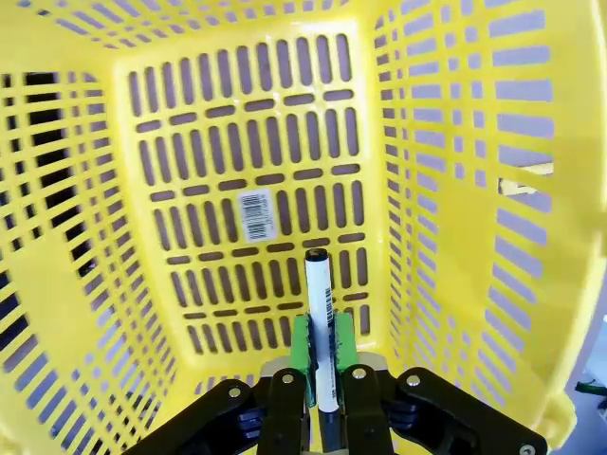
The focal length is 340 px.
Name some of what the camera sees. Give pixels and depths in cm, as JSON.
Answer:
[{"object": "marker", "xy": [319, 293], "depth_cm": 13.5}]

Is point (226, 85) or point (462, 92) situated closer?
point (462, 92)

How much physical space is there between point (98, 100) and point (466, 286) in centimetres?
25.3

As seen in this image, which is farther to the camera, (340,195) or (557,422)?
(340,195)

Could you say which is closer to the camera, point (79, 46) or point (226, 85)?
point (79, 46)

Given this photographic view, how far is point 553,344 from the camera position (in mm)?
94

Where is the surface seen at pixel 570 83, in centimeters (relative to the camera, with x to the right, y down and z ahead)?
(7.7, -4.2, 7.0)

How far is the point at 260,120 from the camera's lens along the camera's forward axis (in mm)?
228

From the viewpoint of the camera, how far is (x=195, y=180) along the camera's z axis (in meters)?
0.241

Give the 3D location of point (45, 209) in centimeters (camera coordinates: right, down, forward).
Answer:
(-14.0, -1.2, 15.1)

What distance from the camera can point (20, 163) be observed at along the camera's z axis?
132mm

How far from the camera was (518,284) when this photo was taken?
113 mm

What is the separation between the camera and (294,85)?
221 millimetres

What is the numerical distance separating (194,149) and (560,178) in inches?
8.71

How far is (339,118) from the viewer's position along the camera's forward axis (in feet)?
0.755

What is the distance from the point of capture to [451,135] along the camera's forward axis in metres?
0.143

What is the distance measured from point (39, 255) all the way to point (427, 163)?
21.3 centimetres

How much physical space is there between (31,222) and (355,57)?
22.5cm
